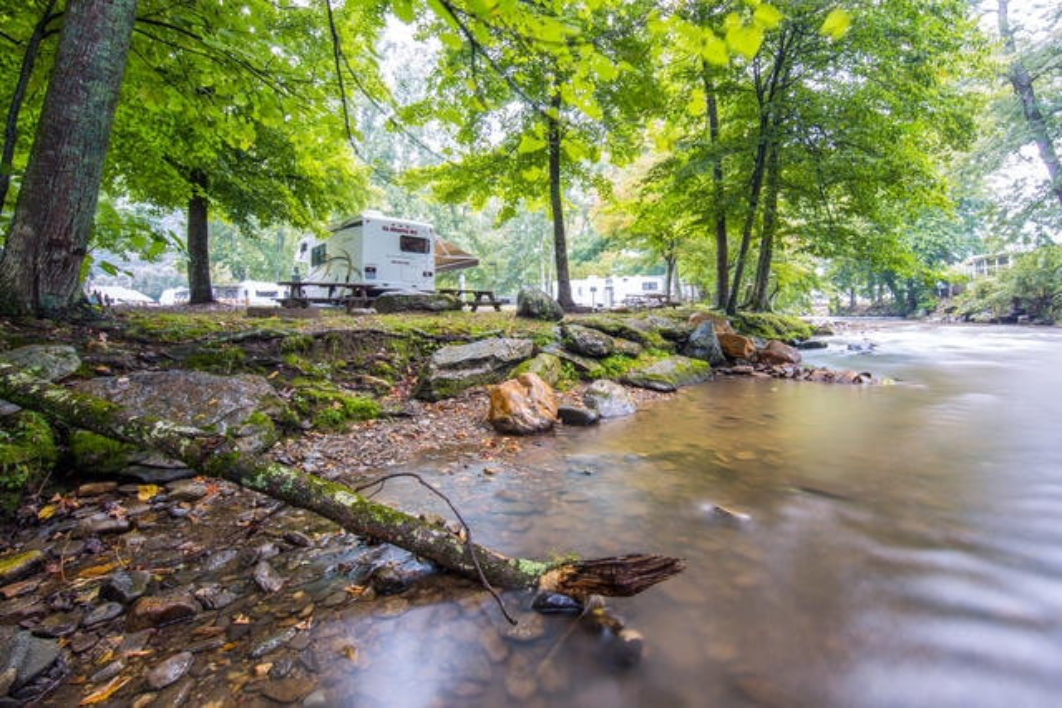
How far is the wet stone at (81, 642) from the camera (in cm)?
166.3
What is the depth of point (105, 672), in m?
1.541
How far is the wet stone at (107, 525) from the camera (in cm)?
240.4
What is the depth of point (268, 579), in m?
2.052
